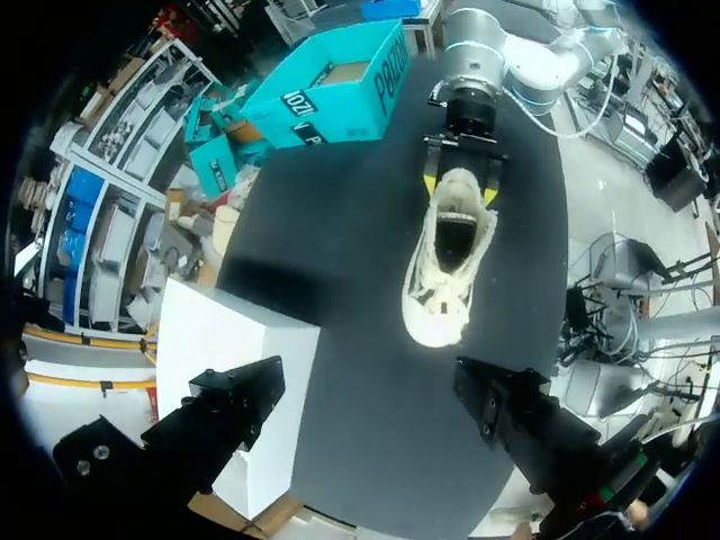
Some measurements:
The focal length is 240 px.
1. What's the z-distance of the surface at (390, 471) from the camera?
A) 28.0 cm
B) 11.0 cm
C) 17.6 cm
A
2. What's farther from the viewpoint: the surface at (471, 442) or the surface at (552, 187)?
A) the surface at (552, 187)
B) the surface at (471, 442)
A
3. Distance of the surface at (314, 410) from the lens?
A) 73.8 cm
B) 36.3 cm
B
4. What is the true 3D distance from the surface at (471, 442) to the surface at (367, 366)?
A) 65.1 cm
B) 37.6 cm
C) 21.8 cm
C
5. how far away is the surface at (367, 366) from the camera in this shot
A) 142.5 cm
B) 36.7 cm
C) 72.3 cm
B
